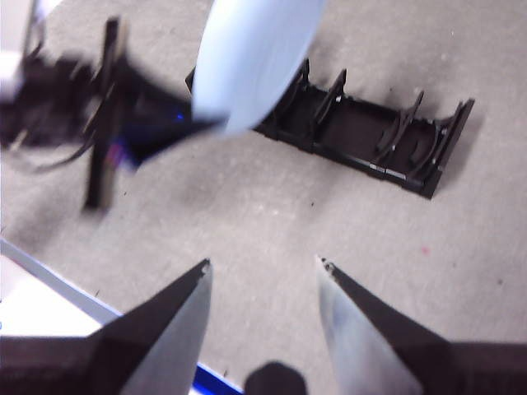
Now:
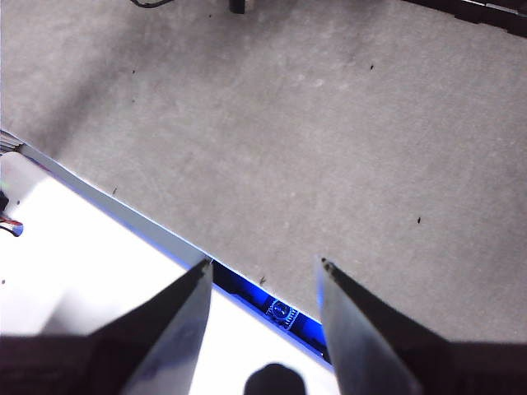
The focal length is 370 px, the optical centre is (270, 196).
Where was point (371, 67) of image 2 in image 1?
[312, 204]
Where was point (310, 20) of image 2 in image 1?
[268, 167]
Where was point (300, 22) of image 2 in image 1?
[261, 168]
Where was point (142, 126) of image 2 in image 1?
[128, 237]
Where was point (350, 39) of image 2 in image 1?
[297, 183]
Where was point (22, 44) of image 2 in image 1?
[23, 161]
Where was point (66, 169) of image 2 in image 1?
[52, 273]
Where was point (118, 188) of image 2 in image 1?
[100, 291]
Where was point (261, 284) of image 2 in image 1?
[224, 376]
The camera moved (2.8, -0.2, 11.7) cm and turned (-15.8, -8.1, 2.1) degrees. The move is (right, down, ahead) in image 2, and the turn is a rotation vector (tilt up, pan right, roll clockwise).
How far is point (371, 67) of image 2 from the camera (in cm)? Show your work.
Same point in image 1: (312, 204)
Lens distortion: small
Corrected for the turn = (312, 204) rotated by (15.8, 8.1, -2.1) degrees = (367, 96)
Shift in y = 96 − 67 = 29 px
Pixels from centre = 96 − 196 = -100 px
Depth = (focal length × move down − pixels from centre × move ahead) ÷ shift = (370 × (-0.2) − (-100) × 11.7) ÷ 29 = (-74 − (-1170)) ÷ 29 = 1096 ÷ 29 = 37.8 cm
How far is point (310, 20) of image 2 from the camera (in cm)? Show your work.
Same point in image 1: (268, 167)
Lens distortion: small
Corrected for the turn = (268, 167) rotated by (15.8, 8.1, -2.1) degrees = (319, 57)
Shift in y = 57 − 20 = 37 px
Pixels from centre = 57 − 196 = -139 px
Depth = (focal length × move down − pixels from centre × move ahead) ÷ shift = (370 × (-0.2) − (-139) × 11.7) ÷ 37 = (-74 − (-1626.3)) ÷ 37 = 1552.3 ÷ 37 = 42.0 cm
